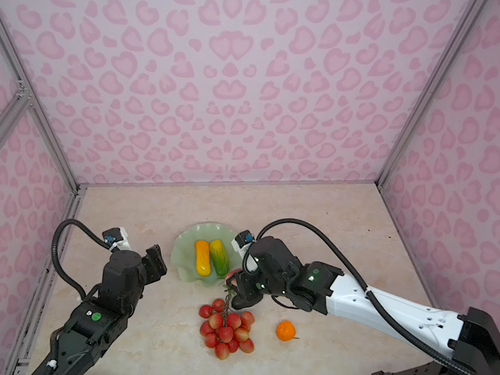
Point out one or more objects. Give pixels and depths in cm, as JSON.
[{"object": "orange fake tangerine", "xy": [285, 331], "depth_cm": 83.8}, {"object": "left aluminium frame strut", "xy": [20, 99], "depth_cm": 90.9}]
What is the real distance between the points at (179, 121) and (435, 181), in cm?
82.7
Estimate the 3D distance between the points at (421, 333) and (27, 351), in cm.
91.9
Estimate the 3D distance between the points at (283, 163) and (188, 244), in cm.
48.6
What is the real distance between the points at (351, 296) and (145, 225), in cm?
75.3
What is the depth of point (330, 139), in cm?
112.4
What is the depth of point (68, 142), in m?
1.118
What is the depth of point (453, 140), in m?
0.920
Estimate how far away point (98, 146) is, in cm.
113.3
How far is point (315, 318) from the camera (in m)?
0.903
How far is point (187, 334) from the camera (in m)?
0.873
